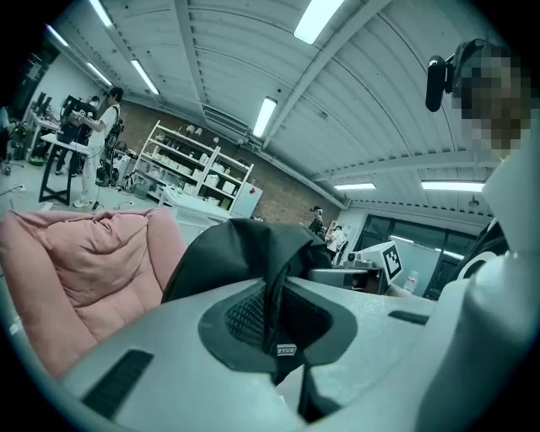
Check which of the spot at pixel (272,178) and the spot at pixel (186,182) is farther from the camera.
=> spot at pixel (272,178)
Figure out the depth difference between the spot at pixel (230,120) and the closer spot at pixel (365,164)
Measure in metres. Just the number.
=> 0.42
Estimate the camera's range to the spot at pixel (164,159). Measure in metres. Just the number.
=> 2.67
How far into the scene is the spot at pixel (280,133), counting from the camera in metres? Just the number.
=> 2.92
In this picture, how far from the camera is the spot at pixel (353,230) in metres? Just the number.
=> 4.17
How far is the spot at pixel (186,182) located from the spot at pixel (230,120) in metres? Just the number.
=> 2.01
